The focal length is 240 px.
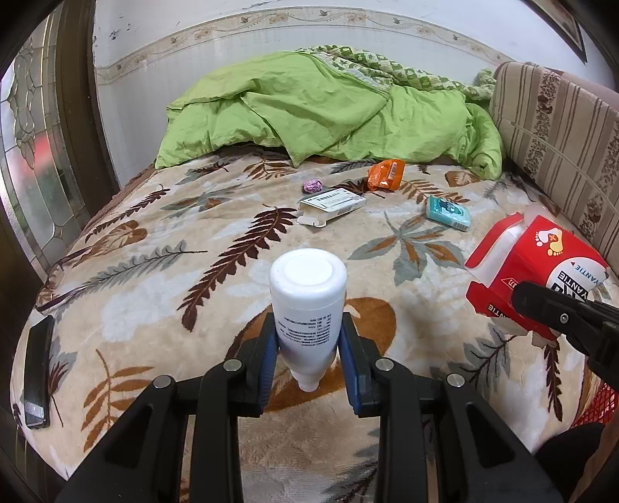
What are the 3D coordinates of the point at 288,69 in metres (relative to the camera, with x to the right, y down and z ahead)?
(-0.052, -0.495, 0.480)

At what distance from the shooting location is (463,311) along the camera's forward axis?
19.9 centimetres

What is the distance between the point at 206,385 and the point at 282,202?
34.3cm

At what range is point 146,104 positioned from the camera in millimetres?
677

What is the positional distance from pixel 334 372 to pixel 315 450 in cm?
6.3

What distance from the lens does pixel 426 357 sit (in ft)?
0.544

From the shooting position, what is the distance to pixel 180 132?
560 mm

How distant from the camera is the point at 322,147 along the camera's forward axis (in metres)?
0.532

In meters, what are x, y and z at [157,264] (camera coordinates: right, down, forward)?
(-0.198, 0.009, 0.267)

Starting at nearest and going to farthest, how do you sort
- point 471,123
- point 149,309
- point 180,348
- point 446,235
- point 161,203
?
point 180,348 → point 149,309 → point 446,235 → point 161,203 → point 471,123

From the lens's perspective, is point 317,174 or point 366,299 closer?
point 366,299

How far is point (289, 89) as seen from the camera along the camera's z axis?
0.478 m

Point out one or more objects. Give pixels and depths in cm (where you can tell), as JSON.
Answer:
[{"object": "dark phone", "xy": [38, 372]}, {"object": "orange packet", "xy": [386, 175], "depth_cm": 40.7}, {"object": "purple wad", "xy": [312, 186], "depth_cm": 40.8}, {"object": "opened white carton", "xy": [332, 206], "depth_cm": 31.6}, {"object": "rumpled green duvet", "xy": [321, 112], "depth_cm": 48.9}, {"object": "teal pack", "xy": [448, 213], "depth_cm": 31.7}]

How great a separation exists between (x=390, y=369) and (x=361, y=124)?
609mm

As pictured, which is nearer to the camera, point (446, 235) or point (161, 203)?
point (446, 235)

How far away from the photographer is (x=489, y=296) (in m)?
0.118

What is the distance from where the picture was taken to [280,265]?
8.9 cm

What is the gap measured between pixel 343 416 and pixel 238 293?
15.3 centimetres
